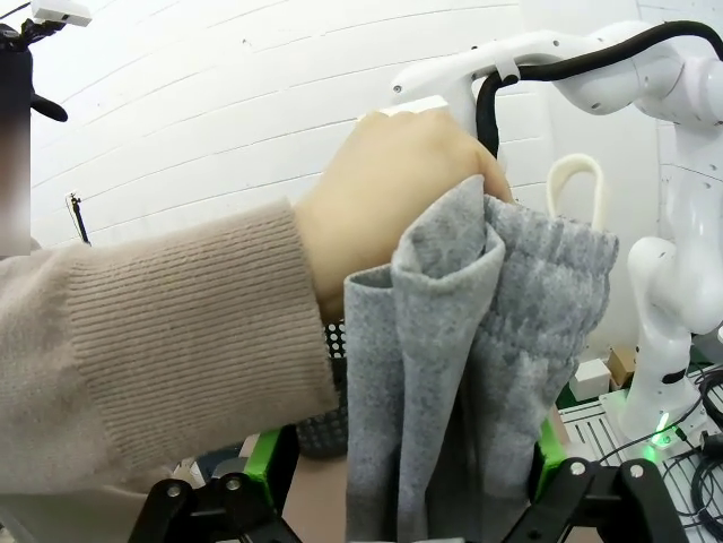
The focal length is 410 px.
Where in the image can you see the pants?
(452, 375)

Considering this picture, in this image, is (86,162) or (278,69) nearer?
(278,69)

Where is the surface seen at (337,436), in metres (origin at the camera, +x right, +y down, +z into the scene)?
(-0.038, 0.267, 0.648)

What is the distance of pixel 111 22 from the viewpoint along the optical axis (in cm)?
152.1

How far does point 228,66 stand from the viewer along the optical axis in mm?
1618

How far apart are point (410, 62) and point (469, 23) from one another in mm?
327

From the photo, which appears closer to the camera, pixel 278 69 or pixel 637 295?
pixel 637 295

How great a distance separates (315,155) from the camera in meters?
1.719

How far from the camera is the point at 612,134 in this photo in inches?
59.07

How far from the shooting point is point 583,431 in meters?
0.739

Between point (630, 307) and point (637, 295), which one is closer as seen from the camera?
point (637, 295)

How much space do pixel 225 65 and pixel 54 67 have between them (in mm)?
1122

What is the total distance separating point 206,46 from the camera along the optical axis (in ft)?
5.213

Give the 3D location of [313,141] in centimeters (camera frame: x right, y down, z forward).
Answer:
(-20.0, -58.3, 170.3)

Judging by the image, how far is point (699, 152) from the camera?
0.404 m

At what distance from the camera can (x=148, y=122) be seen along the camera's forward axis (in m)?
1.718

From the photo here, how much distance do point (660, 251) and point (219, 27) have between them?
6.156 ft

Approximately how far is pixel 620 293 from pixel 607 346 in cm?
29.4
